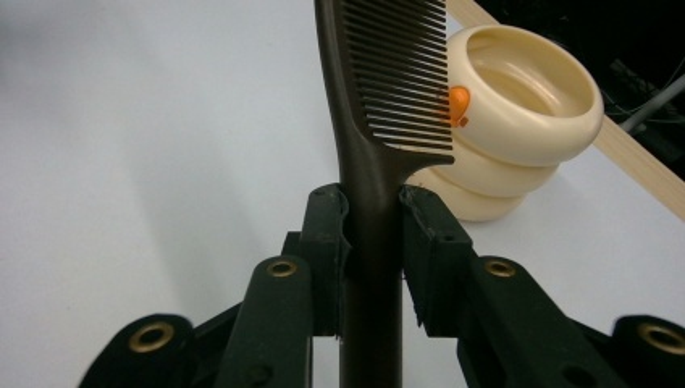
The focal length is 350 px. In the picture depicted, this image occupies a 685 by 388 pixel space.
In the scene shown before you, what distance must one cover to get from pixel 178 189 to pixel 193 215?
0.022 meters

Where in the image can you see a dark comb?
[388,89]

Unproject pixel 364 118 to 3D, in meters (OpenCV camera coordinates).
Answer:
(0.006, -0.021, 0.099)

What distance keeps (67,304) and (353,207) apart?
176mm

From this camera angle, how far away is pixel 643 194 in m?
0.303

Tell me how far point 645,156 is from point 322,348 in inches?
15.69

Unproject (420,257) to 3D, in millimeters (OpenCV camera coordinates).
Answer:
(18, 14, 79)

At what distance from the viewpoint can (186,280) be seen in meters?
0.197

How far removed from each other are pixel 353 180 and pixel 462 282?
0.039m

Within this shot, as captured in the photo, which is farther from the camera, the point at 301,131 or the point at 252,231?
the point at 301,131

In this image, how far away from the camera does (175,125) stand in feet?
0.831

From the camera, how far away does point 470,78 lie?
0.601 ft

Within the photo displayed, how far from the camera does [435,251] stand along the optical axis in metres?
0.072

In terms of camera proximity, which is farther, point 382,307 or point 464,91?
point 464,91

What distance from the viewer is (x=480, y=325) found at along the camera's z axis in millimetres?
66

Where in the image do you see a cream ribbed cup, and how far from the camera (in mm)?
(519, 122), 177 mm

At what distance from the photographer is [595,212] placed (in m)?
0.282

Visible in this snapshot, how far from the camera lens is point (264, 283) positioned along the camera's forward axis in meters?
0.065

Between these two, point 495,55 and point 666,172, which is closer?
point 495,55
